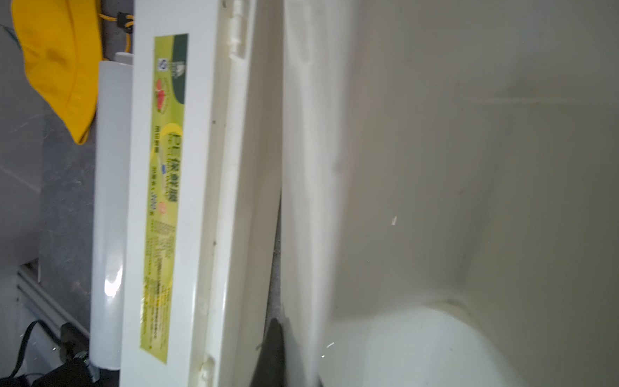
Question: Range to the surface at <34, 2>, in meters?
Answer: The distance from the camera to the surface at <34, 2> is 0.349 meters.

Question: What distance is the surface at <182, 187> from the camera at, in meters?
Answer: The surface at <182, 187> lies at roughly 0.144 meters from the camera.

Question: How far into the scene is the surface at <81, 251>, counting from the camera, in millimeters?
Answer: The surface at <81, 251> sits 372 millimeters from the camera.

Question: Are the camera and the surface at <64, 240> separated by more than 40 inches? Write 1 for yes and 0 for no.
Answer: 0

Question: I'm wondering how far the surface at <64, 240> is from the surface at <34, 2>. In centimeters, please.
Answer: The 3D distance between the surface at <34, 2> and the surface at <64, 240> comes to 36.7 centimeters.

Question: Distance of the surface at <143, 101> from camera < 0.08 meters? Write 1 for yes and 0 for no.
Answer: 0

